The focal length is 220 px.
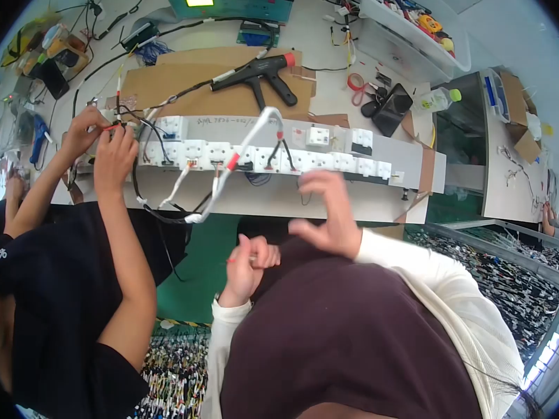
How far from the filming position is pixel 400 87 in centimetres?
46.9

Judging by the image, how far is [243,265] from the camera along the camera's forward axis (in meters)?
0.312

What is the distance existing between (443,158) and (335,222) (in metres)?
0.436

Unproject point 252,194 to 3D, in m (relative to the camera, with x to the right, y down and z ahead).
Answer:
(-0.059, -0.033, 0.471)

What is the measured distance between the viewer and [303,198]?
0.476 m

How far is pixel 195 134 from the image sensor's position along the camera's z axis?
38.1cm

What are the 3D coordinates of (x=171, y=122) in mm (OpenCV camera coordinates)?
(-193, -156, 327)

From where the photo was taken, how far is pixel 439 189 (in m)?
0.466

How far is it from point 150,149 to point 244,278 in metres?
0.285

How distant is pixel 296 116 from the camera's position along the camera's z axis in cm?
46.3

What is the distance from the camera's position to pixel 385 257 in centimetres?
31.4

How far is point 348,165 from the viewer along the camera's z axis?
38.3 centimetres

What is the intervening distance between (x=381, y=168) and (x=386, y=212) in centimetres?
19.7

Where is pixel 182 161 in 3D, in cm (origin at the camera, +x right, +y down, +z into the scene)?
(-17.2, -8.5, 34.7)

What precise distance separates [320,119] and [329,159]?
0.164 meters

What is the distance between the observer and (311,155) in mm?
379
